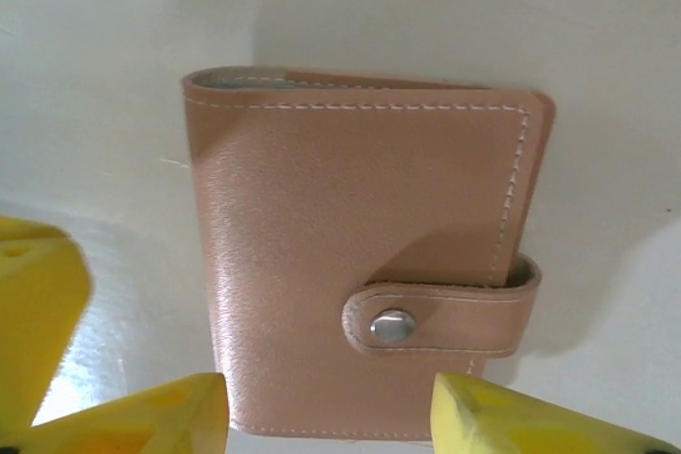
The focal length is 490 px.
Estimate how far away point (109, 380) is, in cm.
17.9
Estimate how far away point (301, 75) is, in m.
0.110
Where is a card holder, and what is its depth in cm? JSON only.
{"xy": [364, 202], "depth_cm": 10.5}
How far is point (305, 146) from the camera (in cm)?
10.0
